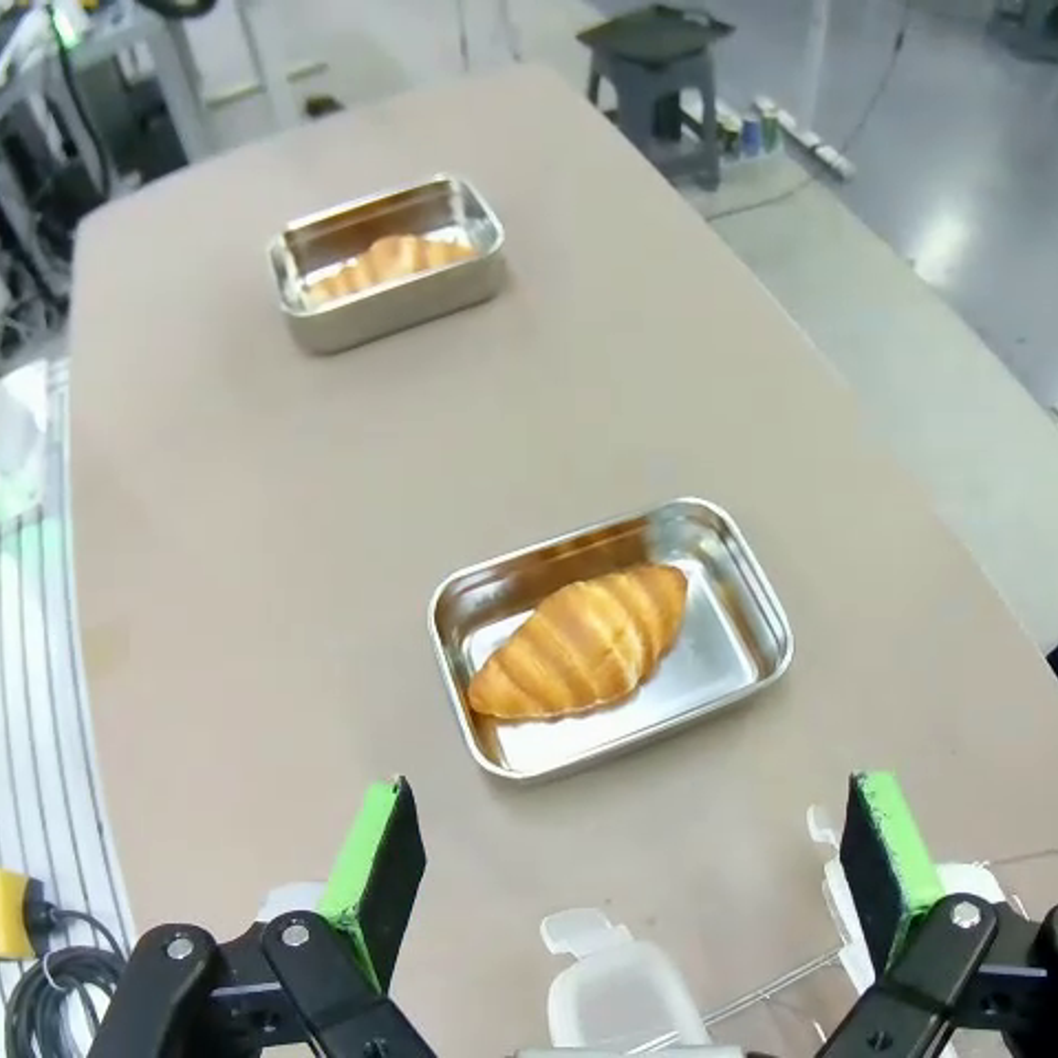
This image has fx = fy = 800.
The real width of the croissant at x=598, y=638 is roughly 6.8 cm.
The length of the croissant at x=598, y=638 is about 12.9 cm.
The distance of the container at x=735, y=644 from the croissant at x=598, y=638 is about 9.6 cm.
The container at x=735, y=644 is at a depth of 47.9 cm.
